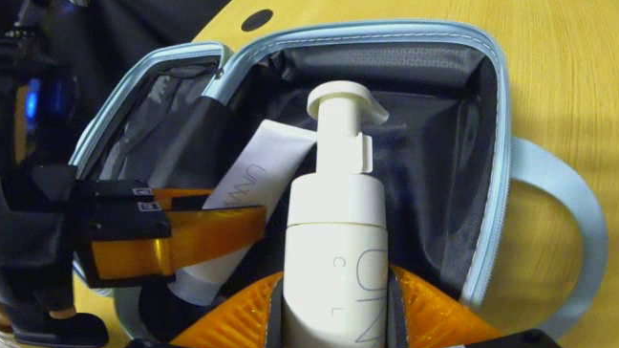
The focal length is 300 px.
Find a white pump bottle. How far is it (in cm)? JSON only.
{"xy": [335, 251], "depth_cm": 11.4}
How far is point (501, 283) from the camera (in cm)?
19.6
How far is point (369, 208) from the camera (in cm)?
12.7
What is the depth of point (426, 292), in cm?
11.0
